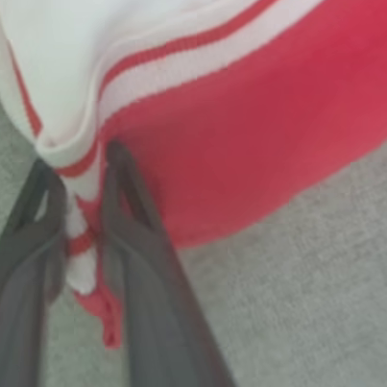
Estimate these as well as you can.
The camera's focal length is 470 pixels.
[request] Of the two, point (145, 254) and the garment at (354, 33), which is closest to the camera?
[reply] point (145, 254)
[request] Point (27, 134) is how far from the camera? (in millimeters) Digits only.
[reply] 98
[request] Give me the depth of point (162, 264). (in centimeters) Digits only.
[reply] 7.4
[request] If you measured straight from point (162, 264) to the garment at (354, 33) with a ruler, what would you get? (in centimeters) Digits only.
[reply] 7.4
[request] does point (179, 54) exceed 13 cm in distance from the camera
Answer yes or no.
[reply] No
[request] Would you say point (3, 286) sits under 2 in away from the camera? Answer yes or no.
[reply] No
